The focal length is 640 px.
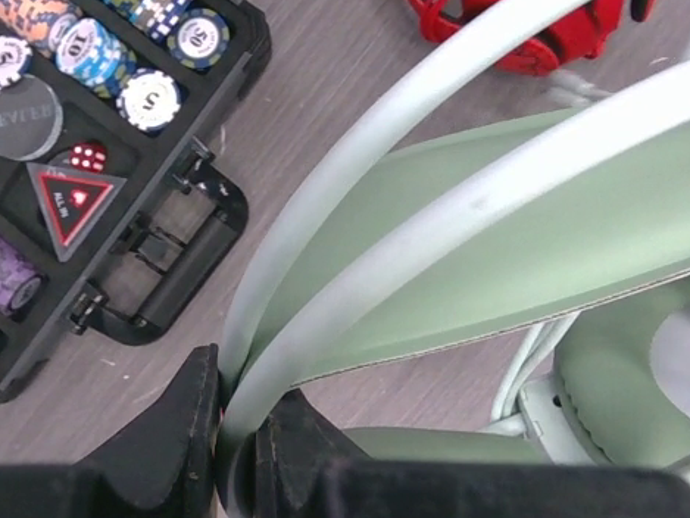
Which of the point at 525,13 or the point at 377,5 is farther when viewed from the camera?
the point at 377,5

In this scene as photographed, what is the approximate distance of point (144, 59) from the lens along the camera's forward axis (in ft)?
1.35

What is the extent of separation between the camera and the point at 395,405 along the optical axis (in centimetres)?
45.5

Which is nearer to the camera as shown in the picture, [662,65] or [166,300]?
[166,300]

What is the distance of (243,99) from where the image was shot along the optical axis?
0.46 metres

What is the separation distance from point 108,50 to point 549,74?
11.10 inches

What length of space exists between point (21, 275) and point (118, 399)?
121 mm

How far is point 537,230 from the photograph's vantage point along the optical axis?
0.10 m

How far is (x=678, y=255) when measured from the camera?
111 millimetres

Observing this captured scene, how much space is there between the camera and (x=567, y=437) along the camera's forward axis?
211 millimetres

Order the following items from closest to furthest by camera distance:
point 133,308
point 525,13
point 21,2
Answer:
1. point 525,13
2. point 21,2
3. point 133,308

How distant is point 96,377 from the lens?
1.491 feet

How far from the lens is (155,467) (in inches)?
2.86

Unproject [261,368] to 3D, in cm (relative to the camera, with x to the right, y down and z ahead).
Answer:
(-1.3, 1.7, 9.8)

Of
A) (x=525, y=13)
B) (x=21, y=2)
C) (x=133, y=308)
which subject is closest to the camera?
(x=525, y=13)

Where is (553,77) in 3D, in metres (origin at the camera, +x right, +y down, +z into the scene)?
(0.138, -0.122, 0.462)

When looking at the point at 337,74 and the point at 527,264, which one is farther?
the point at 337,74

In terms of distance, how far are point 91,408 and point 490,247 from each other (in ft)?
1.40

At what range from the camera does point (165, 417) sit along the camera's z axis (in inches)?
3.56

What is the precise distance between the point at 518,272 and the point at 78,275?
1.186 ft

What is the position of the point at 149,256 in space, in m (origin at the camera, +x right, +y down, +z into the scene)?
(-0.137, -0.002, 0.431)

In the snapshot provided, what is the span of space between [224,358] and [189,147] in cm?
32.2

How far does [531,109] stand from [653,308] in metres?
0.28
